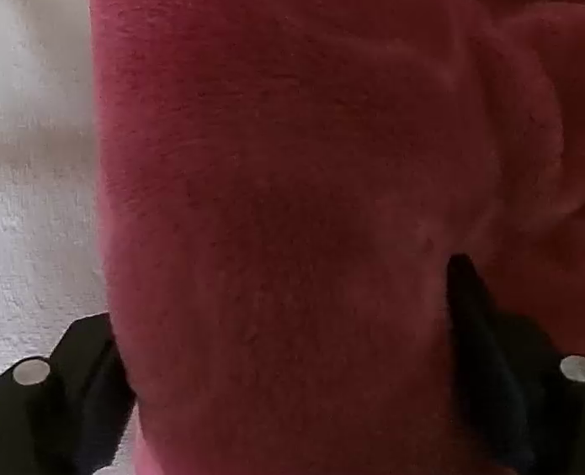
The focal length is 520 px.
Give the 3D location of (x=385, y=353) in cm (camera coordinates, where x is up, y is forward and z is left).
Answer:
(-2.1, 9.0, -1.6)

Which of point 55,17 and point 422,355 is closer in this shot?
point 422,355

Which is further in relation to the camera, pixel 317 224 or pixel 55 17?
pixel 55 17

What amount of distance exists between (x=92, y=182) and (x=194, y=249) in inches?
3.81

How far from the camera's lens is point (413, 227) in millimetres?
98

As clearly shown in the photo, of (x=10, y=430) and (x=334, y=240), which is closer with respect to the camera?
(x=10, y=430)

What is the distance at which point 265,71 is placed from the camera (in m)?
0.09

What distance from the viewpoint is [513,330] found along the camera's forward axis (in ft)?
0.29

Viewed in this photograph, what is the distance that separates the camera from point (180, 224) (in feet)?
0.28

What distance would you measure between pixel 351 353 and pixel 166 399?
3.3 cm

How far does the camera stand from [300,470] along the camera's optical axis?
85mm

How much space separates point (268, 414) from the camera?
0.08 meters

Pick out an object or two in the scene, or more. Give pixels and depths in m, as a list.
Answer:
- red pants (309, 100): 0.090 m

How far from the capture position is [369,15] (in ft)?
0.32

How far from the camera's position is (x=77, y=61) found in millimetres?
174

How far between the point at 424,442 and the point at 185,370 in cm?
4.6

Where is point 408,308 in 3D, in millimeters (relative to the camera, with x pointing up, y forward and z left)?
(-13, 94, -21)

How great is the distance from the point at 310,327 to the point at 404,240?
2.5cm
